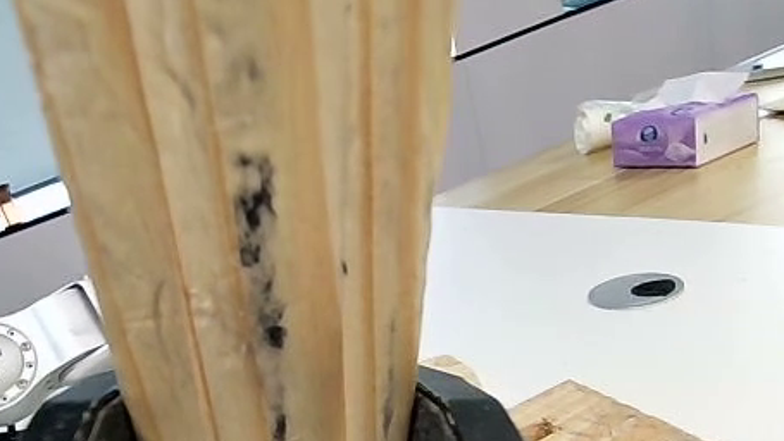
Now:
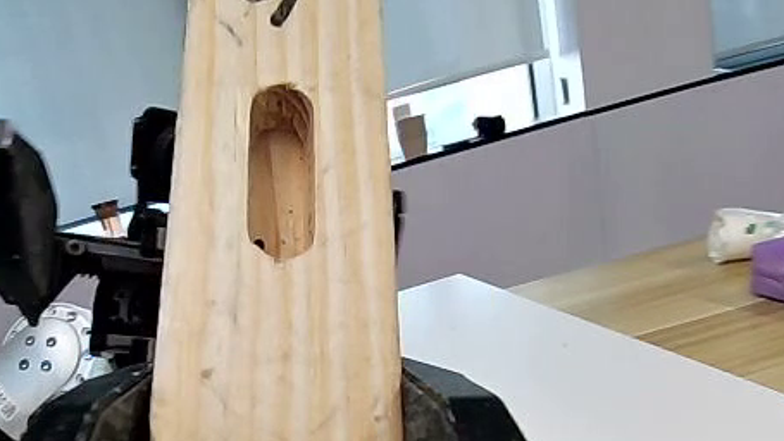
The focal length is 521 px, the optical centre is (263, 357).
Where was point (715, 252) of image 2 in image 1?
[581, 144]
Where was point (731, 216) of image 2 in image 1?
[591, 109]
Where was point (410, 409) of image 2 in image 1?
on the gripper
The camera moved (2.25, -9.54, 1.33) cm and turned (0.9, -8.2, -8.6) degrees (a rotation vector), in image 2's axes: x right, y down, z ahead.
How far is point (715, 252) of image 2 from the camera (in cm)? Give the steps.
Match in image 1: (581, 144)
Lens distortion: small
With the camera's turn undone = (581, 144) rotated by (-0.9, 8.2, 8.6) degrees = (724, 191)
Shift in y = 191 - 252 = -61 px
Pixels from centre = 191 - 357 = -166 px
Depth = (focal length * move down - pixels from centre * move ahead) / shift = (521 * (-9.54) - (-166) * 1.33) / (-61) = (-4970.34 - (-220.78)) / (-61) = -4749.56 / (-61) = 77.9 cm
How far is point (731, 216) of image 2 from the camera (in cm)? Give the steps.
Match in image 1: (591, 109)
Lens distortion: small
With the camera's turn undone = (591, 109) rotated by (-0.9, 8.2, 8.6) degrees = (742, 154)
Shift in y = 154 - 216 = -62 px
Pixels from centre = 154 - 357 = -203 px
Depth = (focal length * move down - pixels from centre * move ahead) / shift = (521 * (-9.54) - (-203) * 1.33) / (-62) = (-4970.34 - (-269.99)) / (-62) = -4700.35 / (-62) = 75.8 cm
